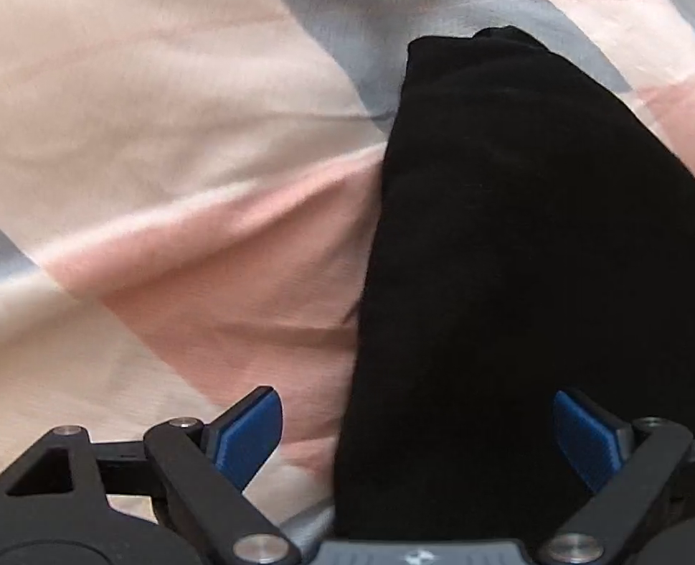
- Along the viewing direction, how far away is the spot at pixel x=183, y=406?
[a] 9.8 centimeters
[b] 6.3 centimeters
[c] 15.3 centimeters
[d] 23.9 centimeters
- c
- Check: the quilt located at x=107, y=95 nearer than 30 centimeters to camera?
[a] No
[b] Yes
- b
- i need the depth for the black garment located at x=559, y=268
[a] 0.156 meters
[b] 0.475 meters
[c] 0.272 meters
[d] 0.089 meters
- a
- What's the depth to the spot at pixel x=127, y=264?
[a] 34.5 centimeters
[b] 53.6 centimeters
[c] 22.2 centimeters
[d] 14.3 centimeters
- d
